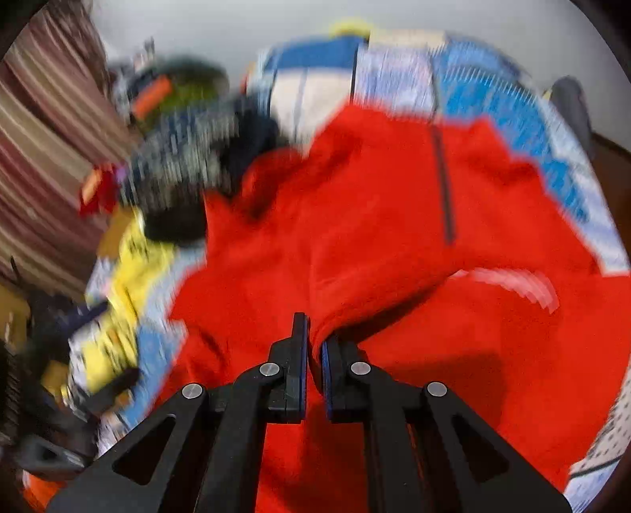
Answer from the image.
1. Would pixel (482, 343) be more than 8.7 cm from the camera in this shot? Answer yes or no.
Yes.
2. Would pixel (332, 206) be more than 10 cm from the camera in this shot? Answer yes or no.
Yes.
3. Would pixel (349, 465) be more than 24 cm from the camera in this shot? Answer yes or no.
No.
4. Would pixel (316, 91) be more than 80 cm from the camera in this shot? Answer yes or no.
No.
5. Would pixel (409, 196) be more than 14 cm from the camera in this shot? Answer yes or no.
Yes.
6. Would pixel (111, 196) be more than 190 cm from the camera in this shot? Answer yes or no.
No.
